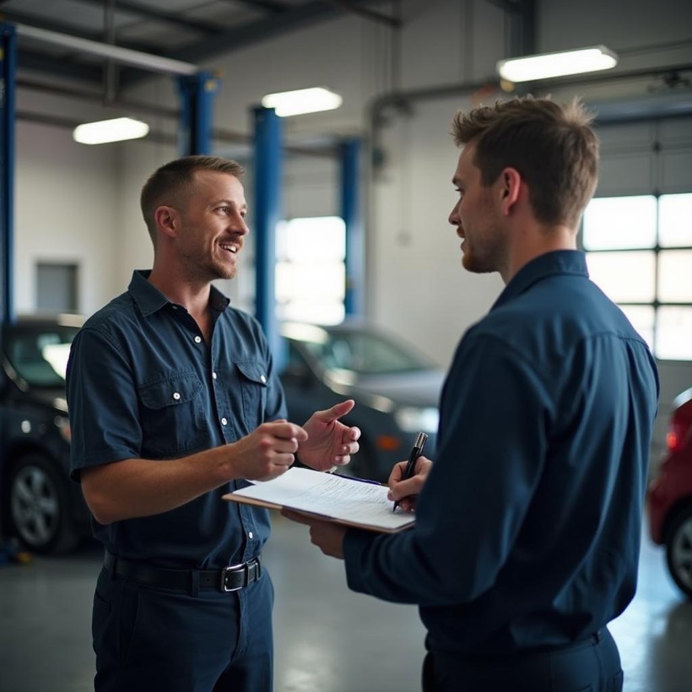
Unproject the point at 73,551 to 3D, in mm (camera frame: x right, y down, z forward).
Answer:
(-1796, 1355, 5793)

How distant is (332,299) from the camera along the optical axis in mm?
12508

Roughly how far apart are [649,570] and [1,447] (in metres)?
4.29

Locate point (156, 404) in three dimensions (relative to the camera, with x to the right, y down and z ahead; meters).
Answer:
(-0.44, 0.14, 2.06)

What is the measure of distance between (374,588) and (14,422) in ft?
15.8

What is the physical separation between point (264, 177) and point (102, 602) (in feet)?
20.5

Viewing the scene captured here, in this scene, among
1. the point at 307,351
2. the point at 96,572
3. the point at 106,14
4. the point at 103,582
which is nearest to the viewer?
the point at 103,582

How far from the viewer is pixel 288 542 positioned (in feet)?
20.2

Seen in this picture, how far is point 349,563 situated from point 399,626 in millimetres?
3273

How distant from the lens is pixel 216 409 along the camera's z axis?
86.7 inches

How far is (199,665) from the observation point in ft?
6.70

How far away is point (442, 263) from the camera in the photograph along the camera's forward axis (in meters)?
10.5

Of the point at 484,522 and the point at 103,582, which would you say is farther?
the point at 103,582

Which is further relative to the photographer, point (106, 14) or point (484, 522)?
point (106, 14)

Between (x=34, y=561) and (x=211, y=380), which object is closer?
(x=211, y=380)

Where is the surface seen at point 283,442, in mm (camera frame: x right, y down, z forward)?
(-121, 188, 1706)

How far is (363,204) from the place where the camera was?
1111 cm

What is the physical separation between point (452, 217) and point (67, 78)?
44.8ft

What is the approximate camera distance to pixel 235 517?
2.14 meters

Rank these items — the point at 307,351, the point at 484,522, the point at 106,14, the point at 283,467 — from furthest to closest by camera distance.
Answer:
the point at 106,14 > the point at 307,351 > the point at 283,467 > the point at 484,522

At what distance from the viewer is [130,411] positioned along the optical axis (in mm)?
1990

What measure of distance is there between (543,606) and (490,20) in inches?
372

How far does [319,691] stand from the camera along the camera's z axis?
378 centimetres
